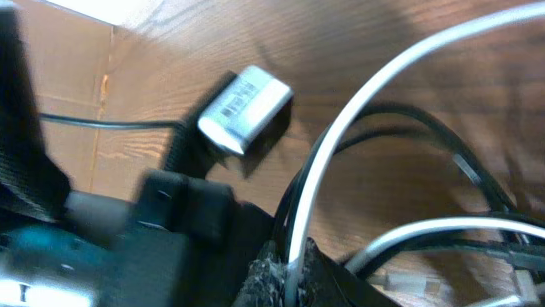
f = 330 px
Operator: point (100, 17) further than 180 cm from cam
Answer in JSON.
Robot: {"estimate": false}
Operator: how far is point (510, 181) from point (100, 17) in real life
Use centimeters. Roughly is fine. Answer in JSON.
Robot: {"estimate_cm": 95}
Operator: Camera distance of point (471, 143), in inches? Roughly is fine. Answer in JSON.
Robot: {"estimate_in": 6}
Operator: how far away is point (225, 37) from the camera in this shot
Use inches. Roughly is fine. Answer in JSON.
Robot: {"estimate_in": 15}
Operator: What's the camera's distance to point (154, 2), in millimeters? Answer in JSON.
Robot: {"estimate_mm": 610}
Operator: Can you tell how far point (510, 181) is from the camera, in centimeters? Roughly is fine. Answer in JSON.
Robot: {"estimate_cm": 14}
